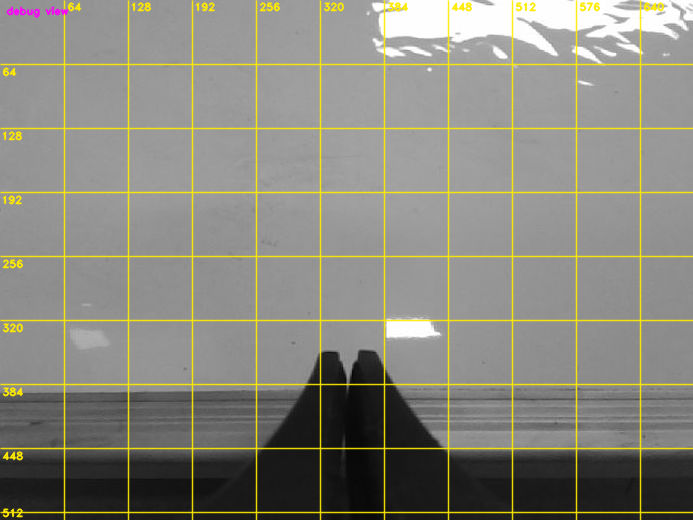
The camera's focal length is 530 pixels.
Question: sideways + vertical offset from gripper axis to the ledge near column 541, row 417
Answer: 63 mm right, 41 mm down

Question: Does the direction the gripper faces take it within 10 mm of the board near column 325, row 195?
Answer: no

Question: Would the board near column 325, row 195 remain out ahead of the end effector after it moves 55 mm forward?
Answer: yes

